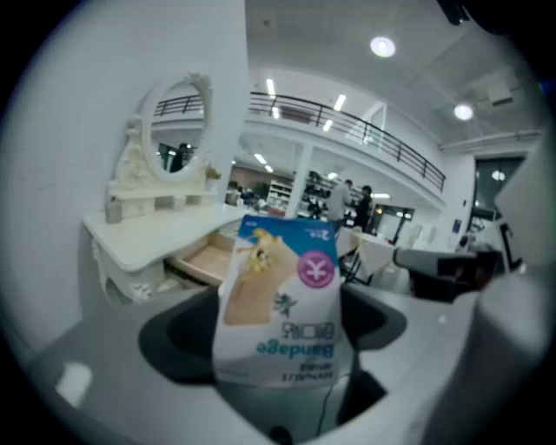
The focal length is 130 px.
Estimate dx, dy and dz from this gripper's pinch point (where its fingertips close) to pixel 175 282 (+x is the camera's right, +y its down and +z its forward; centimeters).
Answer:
(-36.1, 15.2, 25.4)

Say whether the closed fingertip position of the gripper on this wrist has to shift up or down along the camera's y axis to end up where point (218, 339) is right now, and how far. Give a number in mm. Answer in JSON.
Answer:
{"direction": "down", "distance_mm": 17}

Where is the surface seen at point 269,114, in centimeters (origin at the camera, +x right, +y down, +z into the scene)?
(-18.5, -274.8, 272.7)

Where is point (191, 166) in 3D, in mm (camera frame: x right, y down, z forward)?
(-591, -396, 771)

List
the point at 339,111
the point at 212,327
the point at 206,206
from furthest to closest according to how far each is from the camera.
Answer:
the point at 339,111, the point at 206,206, the point at 212,327

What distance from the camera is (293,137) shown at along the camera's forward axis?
2717 mm

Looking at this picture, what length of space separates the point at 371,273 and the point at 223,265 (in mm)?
1792

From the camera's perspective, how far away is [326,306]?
0.07 m

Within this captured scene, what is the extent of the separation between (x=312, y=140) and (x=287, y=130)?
2.070 ft

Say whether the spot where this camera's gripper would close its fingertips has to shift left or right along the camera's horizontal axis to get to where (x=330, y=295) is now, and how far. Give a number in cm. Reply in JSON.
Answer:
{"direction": "right", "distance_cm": 2.7}

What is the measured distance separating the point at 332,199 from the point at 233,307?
2845 mm

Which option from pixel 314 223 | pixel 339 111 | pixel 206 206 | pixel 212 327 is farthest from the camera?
pixel 339 111

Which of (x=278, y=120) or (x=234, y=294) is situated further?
(x=278, y=120)

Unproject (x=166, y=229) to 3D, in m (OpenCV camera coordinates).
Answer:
(-0.414, 0.020, 0.405)

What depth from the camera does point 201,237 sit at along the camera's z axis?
456 millimetres

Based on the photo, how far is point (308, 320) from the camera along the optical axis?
6.8cm

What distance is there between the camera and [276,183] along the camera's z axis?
19.376 feet

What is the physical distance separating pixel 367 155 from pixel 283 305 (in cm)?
370.5

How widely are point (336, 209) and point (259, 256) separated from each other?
9.054 ft

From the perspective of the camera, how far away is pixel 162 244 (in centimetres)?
31.9

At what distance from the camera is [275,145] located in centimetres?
357.0

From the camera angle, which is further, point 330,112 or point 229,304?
point 330,112

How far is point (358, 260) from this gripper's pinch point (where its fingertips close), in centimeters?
217.3

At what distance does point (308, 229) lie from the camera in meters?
0.10

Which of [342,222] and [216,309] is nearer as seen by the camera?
[216,309]

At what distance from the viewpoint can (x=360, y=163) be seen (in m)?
2.72
